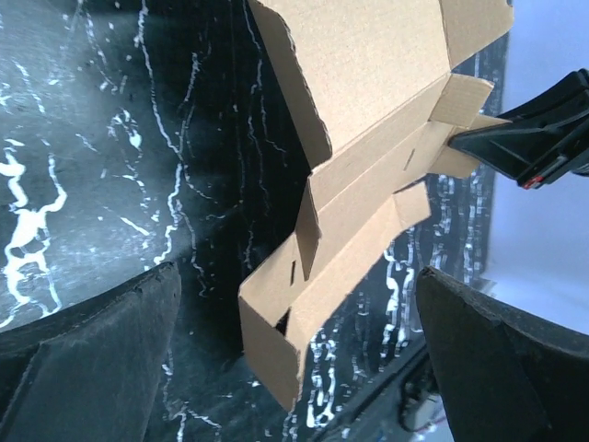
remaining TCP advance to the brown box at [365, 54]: 5in
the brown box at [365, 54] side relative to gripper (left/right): right
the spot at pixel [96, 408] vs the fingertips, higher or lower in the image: lower
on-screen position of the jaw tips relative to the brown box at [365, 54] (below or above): below
